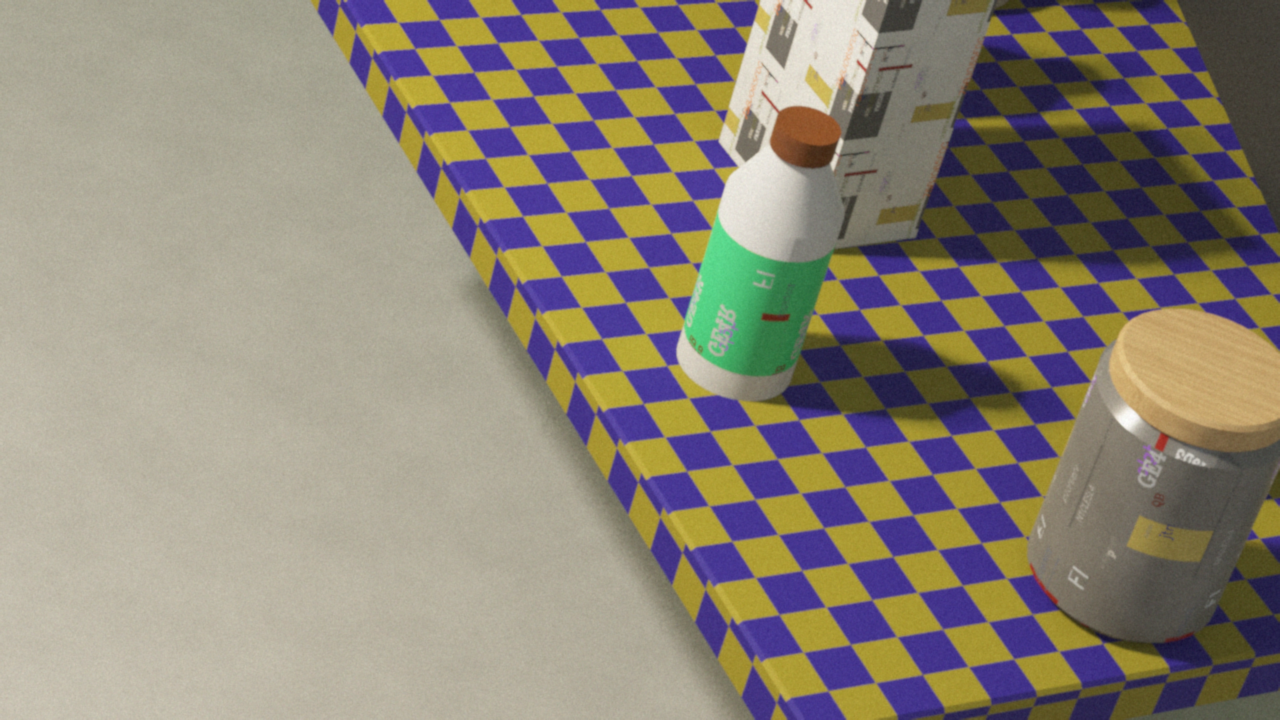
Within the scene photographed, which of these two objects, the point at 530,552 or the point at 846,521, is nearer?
the point at 846,521

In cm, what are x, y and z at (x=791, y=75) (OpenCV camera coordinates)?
(7.5, -14.0, 167.9)

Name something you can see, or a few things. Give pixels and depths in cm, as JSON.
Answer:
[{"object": "bottle", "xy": [765, 262], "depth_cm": 153.6}]

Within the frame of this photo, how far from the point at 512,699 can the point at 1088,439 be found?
86.4cm

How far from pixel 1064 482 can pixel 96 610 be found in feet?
3.06

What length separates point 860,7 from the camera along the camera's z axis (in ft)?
5.31

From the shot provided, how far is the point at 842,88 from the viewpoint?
1.64 metres

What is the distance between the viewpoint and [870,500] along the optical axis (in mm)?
1550

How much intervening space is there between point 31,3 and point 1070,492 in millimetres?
1493

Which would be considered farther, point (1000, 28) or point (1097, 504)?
point (1000, 28)

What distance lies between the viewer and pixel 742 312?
61.22 inches

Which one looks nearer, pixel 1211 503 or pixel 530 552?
pixel 1211 503

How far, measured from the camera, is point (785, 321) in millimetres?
1560

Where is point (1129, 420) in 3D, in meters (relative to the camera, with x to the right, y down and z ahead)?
(0.208, 0.026, 1.452)

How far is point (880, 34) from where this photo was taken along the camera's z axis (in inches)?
63.40

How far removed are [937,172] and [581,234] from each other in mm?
183

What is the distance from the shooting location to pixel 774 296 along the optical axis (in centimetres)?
154.8

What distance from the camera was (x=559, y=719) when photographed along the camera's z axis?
7.435ft
